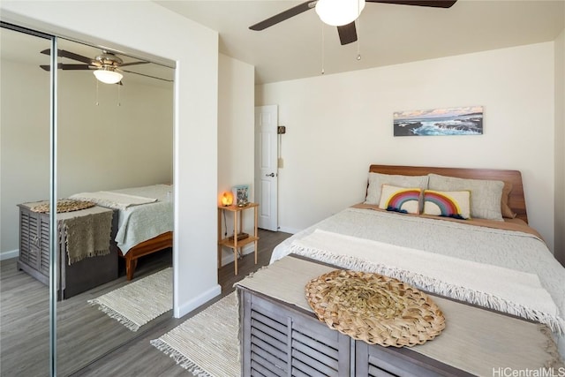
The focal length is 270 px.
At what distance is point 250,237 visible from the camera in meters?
3.23

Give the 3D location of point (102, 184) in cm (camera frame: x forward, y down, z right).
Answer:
(179, -3, -118)

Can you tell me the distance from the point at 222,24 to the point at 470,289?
8.27ft

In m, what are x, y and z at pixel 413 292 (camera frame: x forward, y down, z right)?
(1.18, 0.45, 0.57)

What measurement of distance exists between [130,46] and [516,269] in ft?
8.68

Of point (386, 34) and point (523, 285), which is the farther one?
point (386, 34)

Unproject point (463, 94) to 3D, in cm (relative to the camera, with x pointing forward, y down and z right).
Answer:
(304, -105, 201)

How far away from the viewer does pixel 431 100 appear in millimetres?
3209

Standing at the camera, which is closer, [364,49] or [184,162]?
[184,162]

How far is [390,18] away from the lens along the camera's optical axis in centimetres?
220

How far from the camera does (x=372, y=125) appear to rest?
11.9ft

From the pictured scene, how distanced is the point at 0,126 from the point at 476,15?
327 cm

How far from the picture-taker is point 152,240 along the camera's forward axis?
2109mm

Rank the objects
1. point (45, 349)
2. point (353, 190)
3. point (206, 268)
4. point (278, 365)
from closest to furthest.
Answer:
point (278, 365)
point (45, 349)
point (206, 268)
point (353, 190)

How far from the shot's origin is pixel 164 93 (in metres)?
2.07

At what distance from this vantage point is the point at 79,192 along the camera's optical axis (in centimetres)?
164

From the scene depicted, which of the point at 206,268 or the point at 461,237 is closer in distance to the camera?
the point at 461,237

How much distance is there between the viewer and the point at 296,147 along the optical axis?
169 inches

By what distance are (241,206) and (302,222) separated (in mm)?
1493

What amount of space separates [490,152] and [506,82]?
73cm

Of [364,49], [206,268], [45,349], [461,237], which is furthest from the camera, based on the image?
[364,49]

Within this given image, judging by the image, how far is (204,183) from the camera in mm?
2365

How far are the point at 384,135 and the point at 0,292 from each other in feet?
12.3
